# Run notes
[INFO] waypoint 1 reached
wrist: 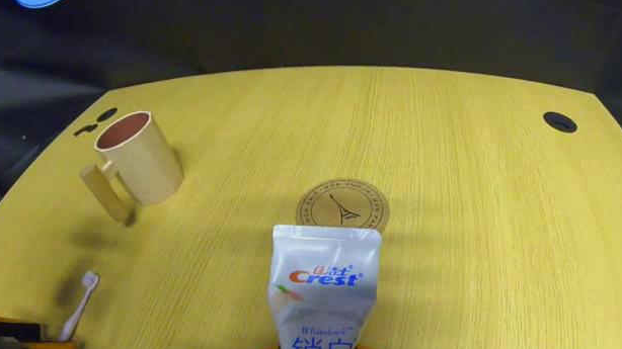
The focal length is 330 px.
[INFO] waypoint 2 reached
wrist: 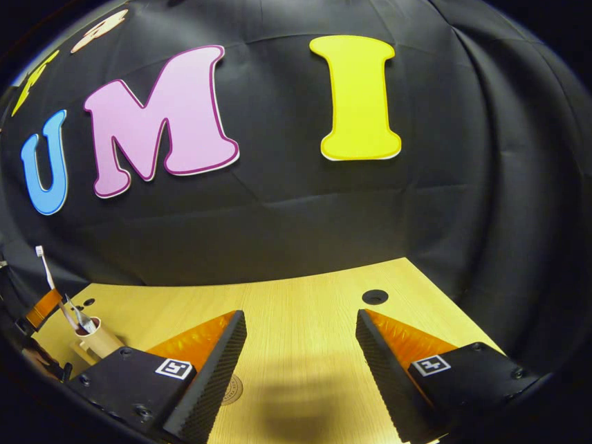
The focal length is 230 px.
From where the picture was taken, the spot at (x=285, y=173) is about 0.40 metres away.
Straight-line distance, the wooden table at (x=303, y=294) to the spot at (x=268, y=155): 0.33 metres.
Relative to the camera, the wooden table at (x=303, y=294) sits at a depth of 0.45 metres.
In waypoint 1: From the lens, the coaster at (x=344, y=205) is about 0.32 metres away.
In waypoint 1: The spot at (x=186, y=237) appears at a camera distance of 0.31 metres.
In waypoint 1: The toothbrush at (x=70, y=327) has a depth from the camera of 0.23 metres.
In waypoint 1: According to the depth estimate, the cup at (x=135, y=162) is 0.32 metres from the camera.
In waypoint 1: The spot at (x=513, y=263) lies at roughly 0.23 metres from the camera.
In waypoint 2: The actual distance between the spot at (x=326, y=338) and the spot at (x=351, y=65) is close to 0.55 metres.
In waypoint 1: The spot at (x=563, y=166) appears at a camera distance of 0.31 metres.
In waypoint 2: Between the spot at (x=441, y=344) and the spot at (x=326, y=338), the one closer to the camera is the spot at (x=441, y=344).
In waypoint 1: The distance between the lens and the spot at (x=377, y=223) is 0.29 metres.
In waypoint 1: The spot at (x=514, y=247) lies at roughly 0.25 metres from the camera.
